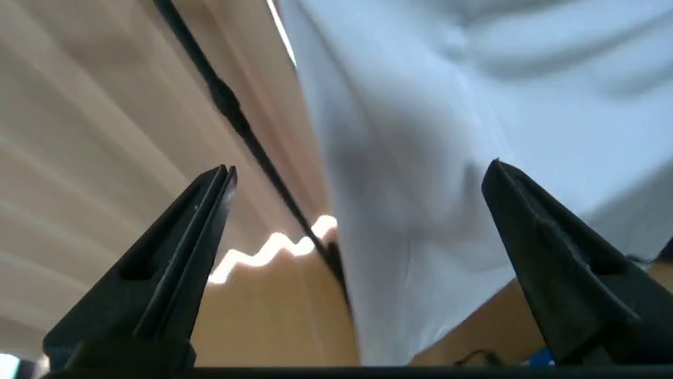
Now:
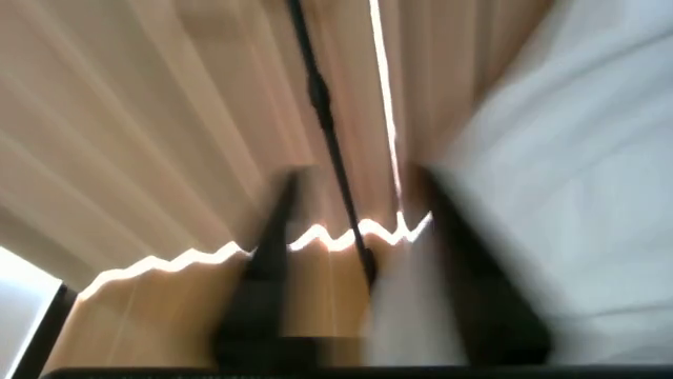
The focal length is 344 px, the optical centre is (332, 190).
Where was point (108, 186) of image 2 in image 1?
[40, 242]
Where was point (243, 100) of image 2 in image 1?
[162, 122]
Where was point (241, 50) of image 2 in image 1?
[145, 70]
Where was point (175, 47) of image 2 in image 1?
[72, 81]
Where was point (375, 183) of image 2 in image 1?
[321, 178]
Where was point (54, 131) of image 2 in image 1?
out of view
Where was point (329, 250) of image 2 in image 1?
[295, 255]
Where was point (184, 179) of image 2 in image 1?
[123, 216]
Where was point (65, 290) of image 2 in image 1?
[23, 364]
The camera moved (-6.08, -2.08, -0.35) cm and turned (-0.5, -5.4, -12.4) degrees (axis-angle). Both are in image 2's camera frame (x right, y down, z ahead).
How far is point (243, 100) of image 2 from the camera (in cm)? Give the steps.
Match in image 1: (162, 122)
Lens distortion: small
With the camera's turn undone = (162, 122) rotated by (0.5, 5.4, 12.4) degrees = (218, 91)
Shift in x = 218 - 243 = -25 px
Pixels from centre = 218 - 332 = -114 px
Depth = (focal length * move right - pixels from centre * move ahead) / shift = (344 * (-6.08) - (-114) * (-0.35)) / (-25) = (-2091.52 - 39.9) / (-25) = -2131.42 / (-25) = 85.3 cm
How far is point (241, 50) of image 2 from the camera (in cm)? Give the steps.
Match in image 1: (145, 70)
Lens distortion: small
With the camera's turn undone = (145, 70) rotated by (0.5, 5.4, 12.4) degrees = (213, 39)
Shift in x = 213 - 241 = -28 px
Pixels from centre = 213 - 332 = -119 px
Depth = (focal length * move right - pixels from centre * move ahead) / shift = (344 * (-6.08) - (-119) * (-0.35)) / (-28) = (-2091.52 - 41.65) / (-28) = -2133.17 / (-28) = 76.2 cm
